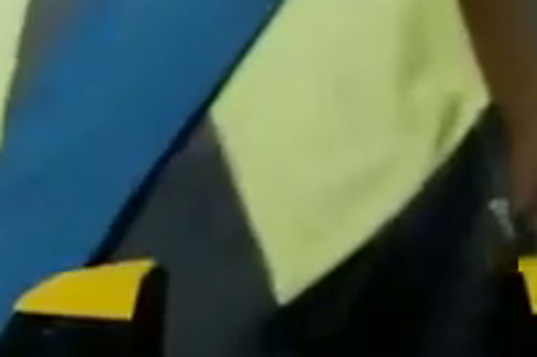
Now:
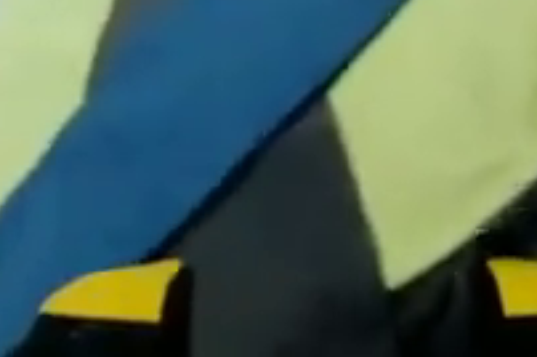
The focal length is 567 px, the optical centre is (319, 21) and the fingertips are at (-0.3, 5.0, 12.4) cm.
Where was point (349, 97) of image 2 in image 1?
[230, 113]
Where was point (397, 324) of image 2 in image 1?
[305, 341]
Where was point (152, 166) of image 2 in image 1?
[64, 202]
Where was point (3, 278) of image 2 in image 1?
out of view
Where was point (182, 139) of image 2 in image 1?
[86, 174]
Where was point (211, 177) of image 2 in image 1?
[113, 209]
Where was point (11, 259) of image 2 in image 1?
out of view
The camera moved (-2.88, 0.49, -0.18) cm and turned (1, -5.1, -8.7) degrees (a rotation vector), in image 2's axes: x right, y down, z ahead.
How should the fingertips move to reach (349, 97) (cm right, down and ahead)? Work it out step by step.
Match in image 1: (230, 113)
Lens distortion: small
Corrected for the turn = (230, 113) rotated by (-1, 5.1, 8.7) degrees = (267, 111)
Disparity in x = 267 - 349 = -82 px
Pixels from centre = 267 - 319 = -52 px
Depth = (focal length × move right - pixels from centre × move ahead) / disparity = (567 × (-2.88) - (-52) × (-0.18)) / (-82) = (-1632.96 - 9.36) / (-82) = -1642.32 / (-82) = 20.0 cm
Right of the camera = (x - centre x) × depth / focal length = (349 - 319) × 20.0 / 567 = 1.1 cm
Down from the camera = (y - centre y) × depth / focal length = (97 - 21) × 20.0 / 567 = 2.7 cm
Offset = (right, down, depth) - fingertips = (1.1, 2.7, 20.0) - (-0.3, 5.0, 12.4) = (1.4, -2.3, 7.6) cm
Is that point where the fingertips would close? no
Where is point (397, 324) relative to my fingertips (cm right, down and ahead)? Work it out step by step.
Match in image 1: (305, 341)
Lens distortion: too large to triangulate
Estimated depth ≈ 13.4 cm
Right of the camera ≈ 2.1 cm
Down from the camera ≈ 8.0 cm
Offset = (right, down, depth) - fingertips = (2.1, 8.0, 13.4) - (-0.3, 5.0, 12.4) = (2.4, 3.0, 1.0) cm
Is that point where the fingertips would close? no
